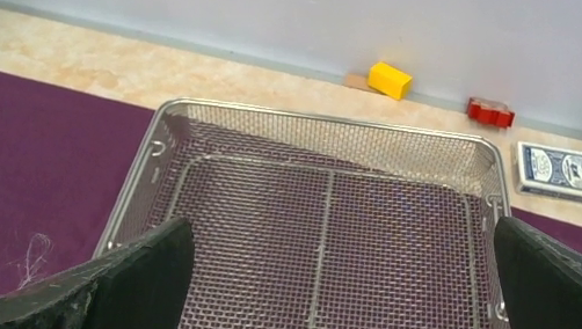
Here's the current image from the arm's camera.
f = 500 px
I wonder if pixel 139,241 is further away from the camera than pixel 485,150. Write 1 for yes and 0 for no. -> 0
Tell me the distance from the viewpoint to the blue-white card packet at 555,168. Report lengths in cm. Reply in plain English. -> 54.1 cm from the camera.
What's the camera depth reading for pixel 59,52? Report lengths in cm. Reply in plain English. -> 67.2 cm from the camera.
camera distance: pixel 215,251 less than pixel 129,115? Write 1 for yes and 0 for no. -> 1
Compute the depth of pixel 452,137 in camera coordinates. Report lengths in cm. Reply in plain English. -> I'd estimate 51.2 cm.
